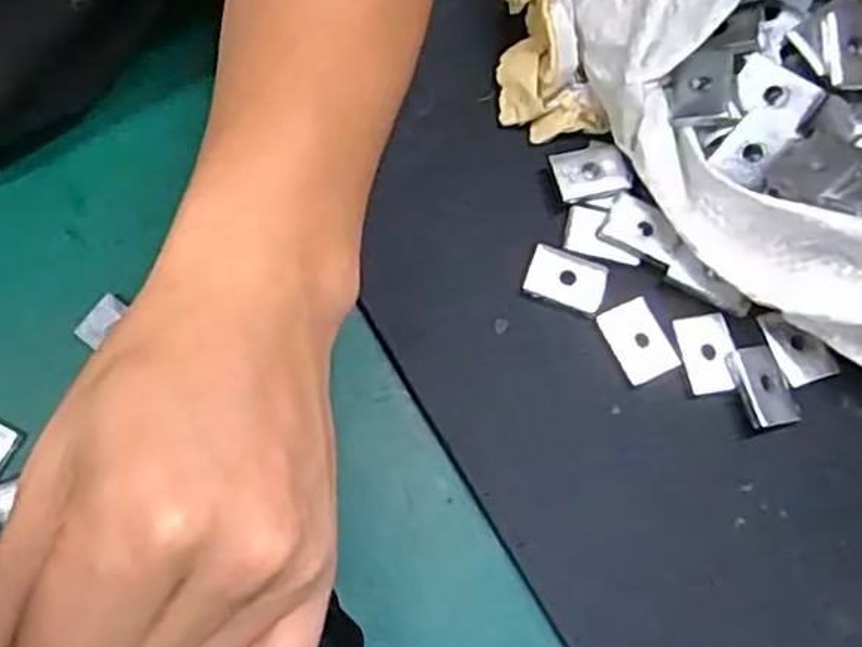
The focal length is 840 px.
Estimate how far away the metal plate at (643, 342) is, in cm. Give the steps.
Endpoints: (617, 306), (658, 377)
Real size ≈ 3.0 cm
Size in pixels = √((658 - 617)² + (377 - 306)²) = 82 px
Depth = focal length × real size / size in pixels = 840 × 3.0 / 82 = 30.7 cm
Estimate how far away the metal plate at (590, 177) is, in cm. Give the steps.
Endpoints: (555, 183), (625, 162)
Real size ≈ 2.8 cm
Size in pixels = √((625 - 555)² + (183 - 162)²) = 73 px
Depth = focal length × real size / size in pixels = 840 × 2.8 / 73 = 32.2 cm
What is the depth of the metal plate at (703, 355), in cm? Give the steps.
Endpoints: (699, 315), (718, 394)
Real size ≈ 2.9 cm
Size in pixels = √((718 - 699)² + (394 - 315)²) = 81 px
Depth = focal length × real size / size in pixels = 840 × 2.9 / 81 = 30.1 cm
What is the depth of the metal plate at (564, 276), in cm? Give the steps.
Endpoints: (527, 267), (605, 294)
Real size ≈ 3.0 cm
Size in pixels = √((605 - 527)² + (294 - 267)²) = 83 px
Depth = focal length × real size / size in pixels = 840 × 3.0 / 83 = 30.4 cm
